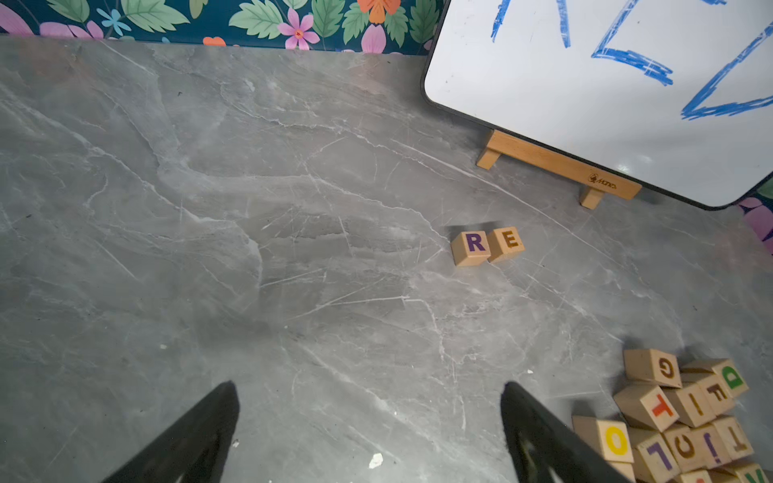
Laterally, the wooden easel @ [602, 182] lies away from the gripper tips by 28.8 cm to the right.
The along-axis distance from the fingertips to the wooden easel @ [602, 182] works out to 27.2 cm.
